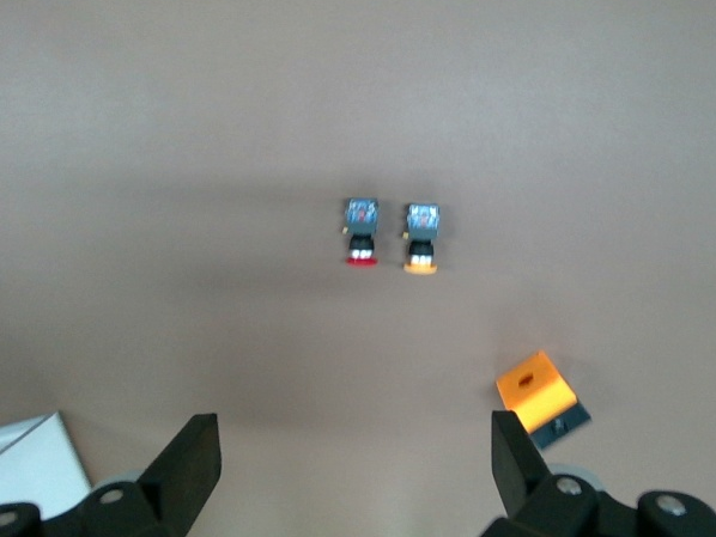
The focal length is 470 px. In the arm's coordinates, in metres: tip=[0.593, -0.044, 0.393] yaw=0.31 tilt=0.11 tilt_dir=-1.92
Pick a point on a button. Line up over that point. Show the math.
Button: pixel (360, 232)
Going straight down, the gripper lands at: (395, 236)
Offset right in the picture ≈ -0.038 m
Offset up in the picture ≈ 0.008 m
Picture right, in the arm's axes = (cos(yaw), sin(yaw)) = (cos(0.31), sin(0.31)) = (0.952, 0.305)
Picture up, in the arm's axes = (-sin(yaw), cos(yaw)) = (-0.305, 0.952)
Move = offset right × picture right + offset up × picture up = -0.038 × (0.952, 0.305) + 0.008 × (-0.305, 0.952) = (-0.039, -0.004) m
Target = tip + move = (0.593, -0.044) + (-0.039, -0.004) = (0.554, -0.048) m
Length of the move = √((-0.039)² + (-0.004)²) = 0.039 m
Lined up to begin with (within 0.02 m)? 0.039 ≥ 0.02, so no
